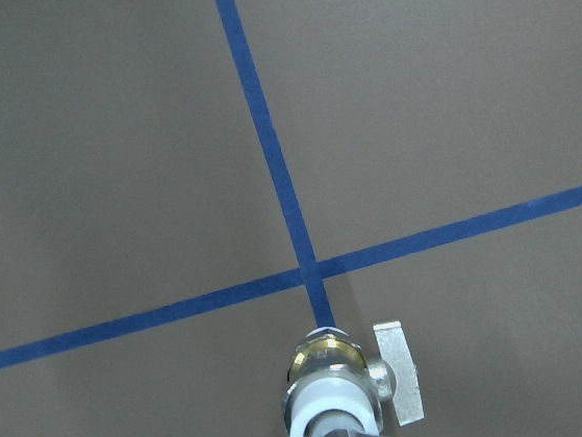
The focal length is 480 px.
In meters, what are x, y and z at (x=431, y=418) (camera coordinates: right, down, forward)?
(0.079, 0.113, 0.269)

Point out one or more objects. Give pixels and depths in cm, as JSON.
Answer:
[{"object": "valve", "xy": [329, 369], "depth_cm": 20.4}]

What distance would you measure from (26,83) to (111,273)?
0.394ft

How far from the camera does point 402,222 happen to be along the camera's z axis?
0.265 meters

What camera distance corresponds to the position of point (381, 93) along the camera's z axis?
263 millimetres

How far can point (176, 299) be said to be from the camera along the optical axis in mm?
279

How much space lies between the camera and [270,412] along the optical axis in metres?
0.277

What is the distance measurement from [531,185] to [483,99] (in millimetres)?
54

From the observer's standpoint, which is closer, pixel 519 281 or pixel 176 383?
pixel 519 281

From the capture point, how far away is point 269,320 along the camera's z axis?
0.275 meters

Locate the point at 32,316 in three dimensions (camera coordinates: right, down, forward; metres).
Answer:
(-0.153, 0.058, 0.288)

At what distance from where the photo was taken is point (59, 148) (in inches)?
11.05

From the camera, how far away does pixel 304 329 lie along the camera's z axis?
0.897 feet

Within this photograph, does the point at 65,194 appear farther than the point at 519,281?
Yes

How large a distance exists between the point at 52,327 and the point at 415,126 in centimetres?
24.0

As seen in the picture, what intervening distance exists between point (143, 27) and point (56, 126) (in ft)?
0.248

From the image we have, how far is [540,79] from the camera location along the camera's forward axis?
255mm
